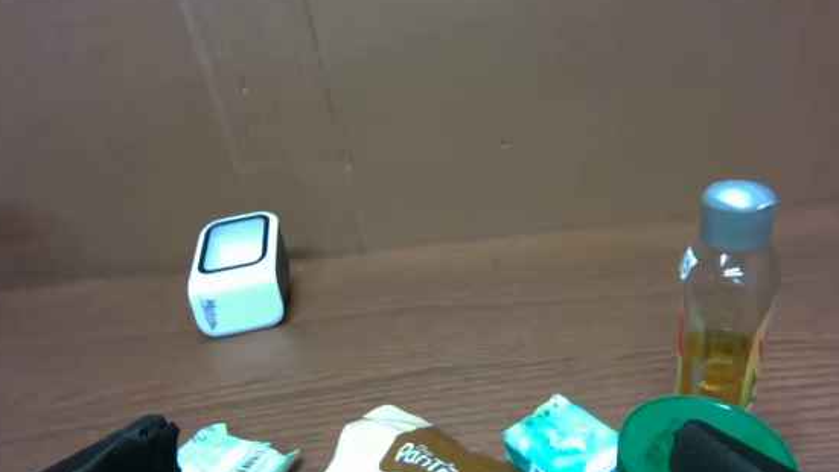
Is 390mm more than the distance from the fingertips to the pale blue packet @ 559,445?
Yes

